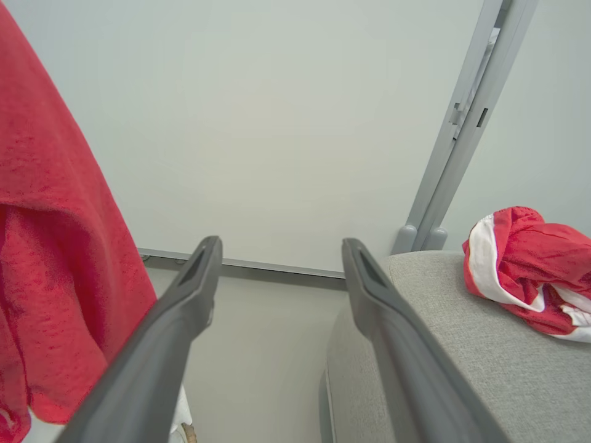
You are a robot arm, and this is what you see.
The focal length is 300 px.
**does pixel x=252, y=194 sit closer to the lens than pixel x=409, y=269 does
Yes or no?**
no

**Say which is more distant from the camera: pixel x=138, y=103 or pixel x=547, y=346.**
pixel x=138, y=103

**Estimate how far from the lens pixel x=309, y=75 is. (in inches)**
21.9

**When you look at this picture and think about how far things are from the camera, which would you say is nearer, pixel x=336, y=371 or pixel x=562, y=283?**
pixel x=562, y=283

